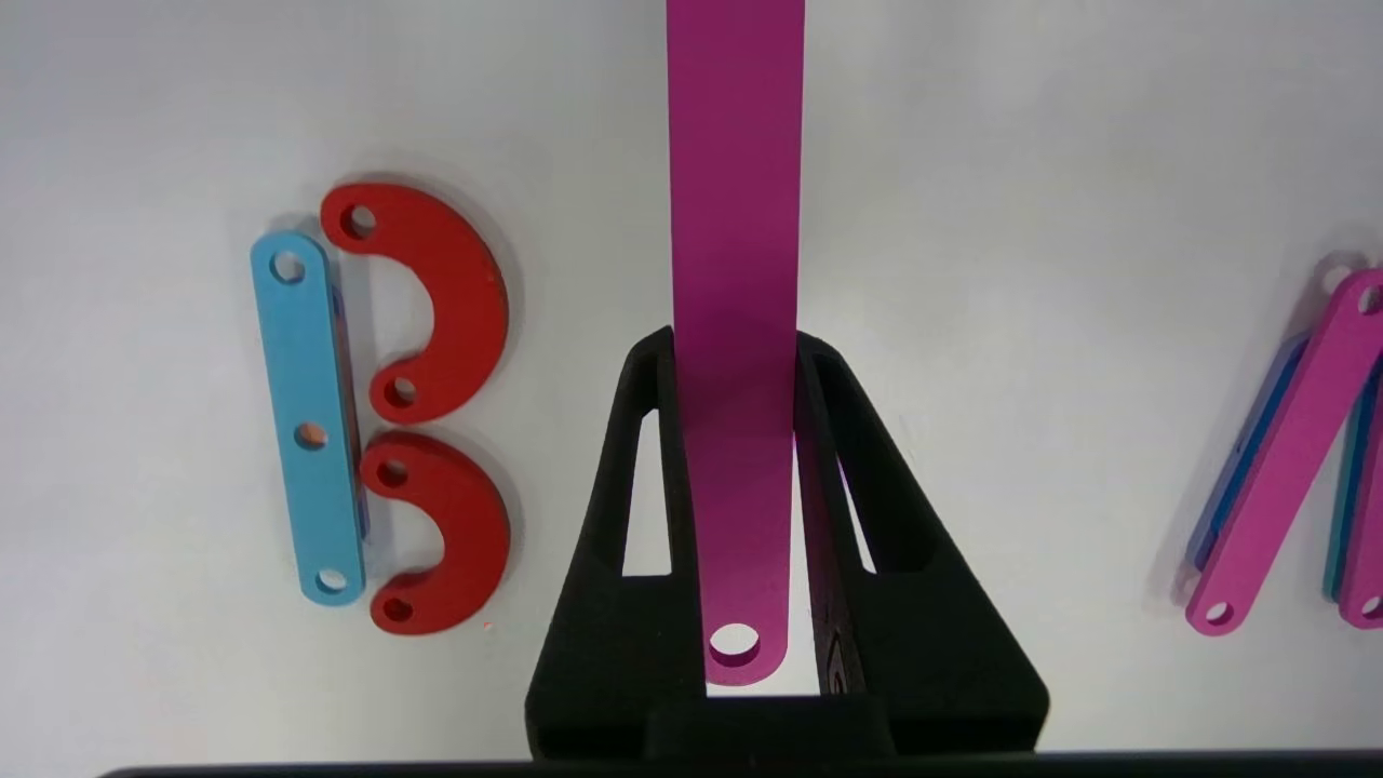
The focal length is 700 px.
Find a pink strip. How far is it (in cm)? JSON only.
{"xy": [735, 216], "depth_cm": 10.8}
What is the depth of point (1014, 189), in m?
0.204
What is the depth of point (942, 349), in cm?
21.8
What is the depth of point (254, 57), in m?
0.187
